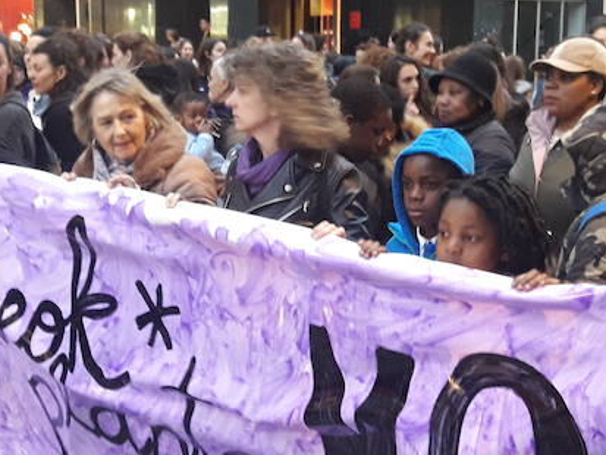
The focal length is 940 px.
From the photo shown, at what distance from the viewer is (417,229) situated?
324cm

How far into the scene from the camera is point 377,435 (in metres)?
2.33

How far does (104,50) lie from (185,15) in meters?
11.1

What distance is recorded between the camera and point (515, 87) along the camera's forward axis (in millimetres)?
6701

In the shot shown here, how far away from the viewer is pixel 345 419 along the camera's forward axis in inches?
94.9

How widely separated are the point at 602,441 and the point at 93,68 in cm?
592

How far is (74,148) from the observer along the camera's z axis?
5559 millimetres

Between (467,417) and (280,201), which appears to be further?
(280,201)

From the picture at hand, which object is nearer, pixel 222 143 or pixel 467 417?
pixel 467 417

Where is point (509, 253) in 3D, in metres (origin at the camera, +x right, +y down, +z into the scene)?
(0.57, 0.07, 2.59)

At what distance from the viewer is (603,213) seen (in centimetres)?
242

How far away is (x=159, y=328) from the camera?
2.89 metres

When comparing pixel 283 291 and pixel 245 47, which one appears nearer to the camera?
pixel 283 291

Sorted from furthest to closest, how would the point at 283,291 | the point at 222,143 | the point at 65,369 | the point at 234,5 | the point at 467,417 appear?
the point at 234,5 > the point at 222,143 > the point at 65,369 > the point at 283,291 > the point at 467,417

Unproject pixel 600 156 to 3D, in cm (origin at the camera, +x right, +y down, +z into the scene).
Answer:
(84, -20, 266)

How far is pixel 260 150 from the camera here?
349cm

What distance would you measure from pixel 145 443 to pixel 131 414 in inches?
4.0

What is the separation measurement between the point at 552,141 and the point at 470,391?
1.46 metres

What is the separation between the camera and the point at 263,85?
11.0 ft

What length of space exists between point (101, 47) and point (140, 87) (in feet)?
13.8

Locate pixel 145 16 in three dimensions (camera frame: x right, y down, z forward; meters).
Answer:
(-3.18, -4.27, 18.88)

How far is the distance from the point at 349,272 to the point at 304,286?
17 centimetres

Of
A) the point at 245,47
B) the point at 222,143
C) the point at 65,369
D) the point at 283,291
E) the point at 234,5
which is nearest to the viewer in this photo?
the point at 283,291
